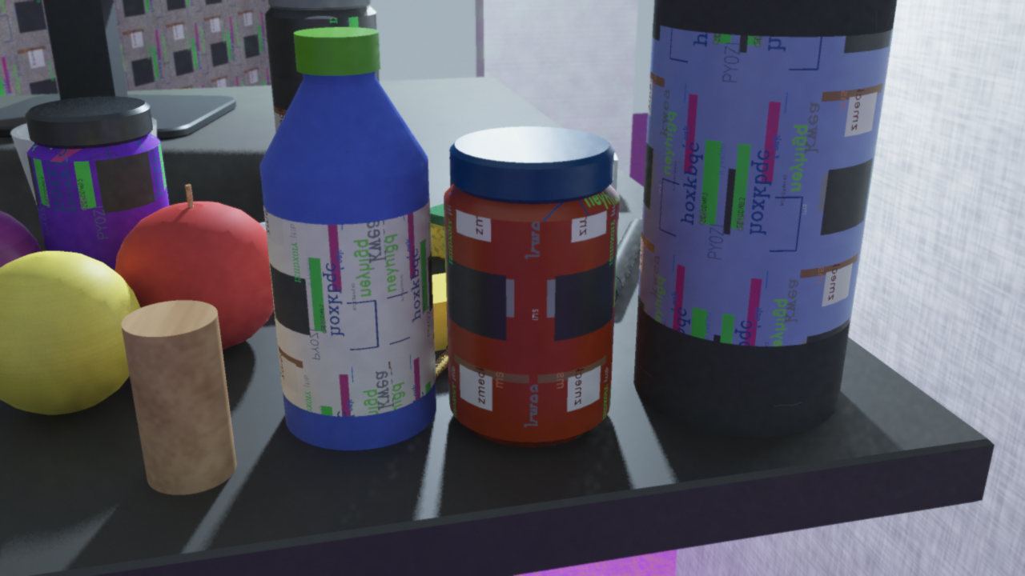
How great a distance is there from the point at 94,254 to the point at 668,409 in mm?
282

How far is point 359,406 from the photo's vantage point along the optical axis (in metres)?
0.359

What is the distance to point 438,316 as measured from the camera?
442 mm

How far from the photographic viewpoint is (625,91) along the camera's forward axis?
2.830m

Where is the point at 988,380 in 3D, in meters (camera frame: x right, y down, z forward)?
(0.409, 0.079, 0.812)

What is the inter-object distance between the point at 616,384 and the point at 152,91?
856mm

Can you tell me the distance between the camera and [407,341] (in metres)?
0.360

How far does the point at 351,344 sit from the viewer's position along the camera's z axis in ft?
1.146

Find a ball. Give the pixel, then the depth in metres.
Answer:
(62, 332), 0.358 metres

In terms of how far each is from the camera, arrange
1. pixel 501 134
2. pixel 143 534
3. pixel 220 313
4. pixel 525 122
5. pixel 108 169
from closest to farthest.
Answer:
pixel 143 534 → pixel 501 134 → pixel 220 313 → pixel 108 169 → pixel 525 122

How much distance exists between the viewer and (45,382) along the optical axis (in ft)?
1.184

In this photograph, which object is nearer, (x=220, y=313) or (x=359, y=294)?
(x=359, y=294)

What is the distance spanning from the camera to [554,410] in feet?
1.169

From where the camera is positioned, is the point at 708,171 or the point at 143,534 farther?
the point at 708,171

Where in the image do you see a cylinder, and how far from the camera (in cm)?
(180, 395), 32.4 cm

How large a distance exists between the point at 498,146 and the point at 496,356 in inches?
3.05

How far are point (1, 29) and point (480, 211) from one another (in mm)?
3437

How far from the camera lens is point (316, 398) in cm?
36.0

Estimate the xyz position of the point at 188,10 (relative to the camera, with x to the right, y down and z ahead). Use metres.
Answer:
(-1.415, -1.216, 4.124)
